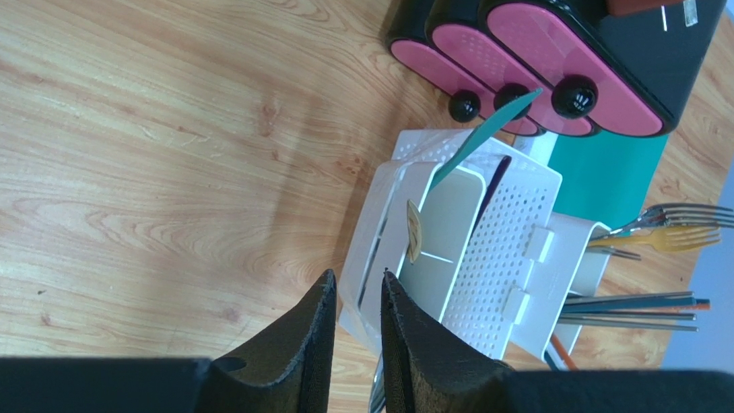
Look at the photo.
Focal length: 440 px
Query: From where the camera is, is the forks at pixel (x=677, y=219) the more distant one compared to the point at (x=460, y=279)? True or false?
Result: False.
Query: in the picture how much farther away the point at (x=724, y=291) is than the point at (x=258, y=352)
(Unit: centimeters) Use a full sentence.
Result: The point at (x=724, y=291) is farther from the camera than the point at (x=258, y=352) by 66.2 cm.
Query: Please compute the straight-line distance between the forks at pixel (x=677, y=219) and the point at (x=266, y=173). (Unit: centimeters) Use a full sentence.
Result: The direct distance between the forks at pixel (x=677, y=219) and the point at (x=266, y=173) works out to 34.7 cm.
